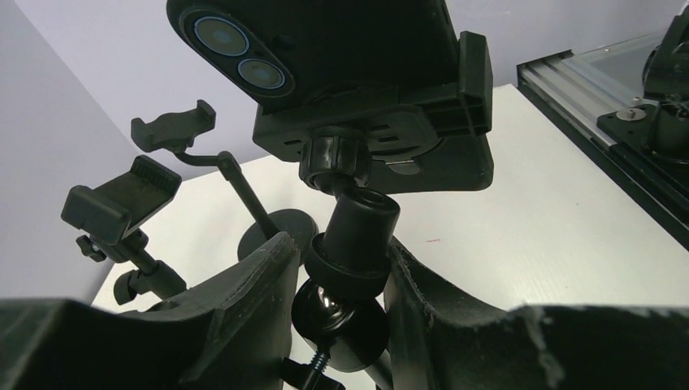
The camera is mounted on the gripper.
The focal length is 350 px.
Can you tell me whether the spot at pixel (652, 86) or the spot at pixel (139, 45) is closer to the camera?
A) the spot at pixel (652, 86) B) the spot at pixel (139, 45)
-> A
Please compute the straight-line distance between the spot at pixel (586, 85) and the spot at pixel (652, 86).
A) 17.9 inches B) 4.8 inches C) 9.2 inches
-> C
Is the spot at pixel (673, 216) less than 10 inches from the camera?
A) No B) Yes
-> A
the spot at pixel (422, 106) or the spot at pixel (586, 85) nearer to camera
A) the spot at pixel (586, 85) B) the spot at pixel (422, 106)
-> B
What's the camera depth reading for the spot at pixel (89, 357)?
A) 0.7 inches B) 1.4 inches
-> B
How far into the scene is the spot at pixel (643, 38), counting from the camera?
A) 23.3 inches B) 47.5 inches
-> A
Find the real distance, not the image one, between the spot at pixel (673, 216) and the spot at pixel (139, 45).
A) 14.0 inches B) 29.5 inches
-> B
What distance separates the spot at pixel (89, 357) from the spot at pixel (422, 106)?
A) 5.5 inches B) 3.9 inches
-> B
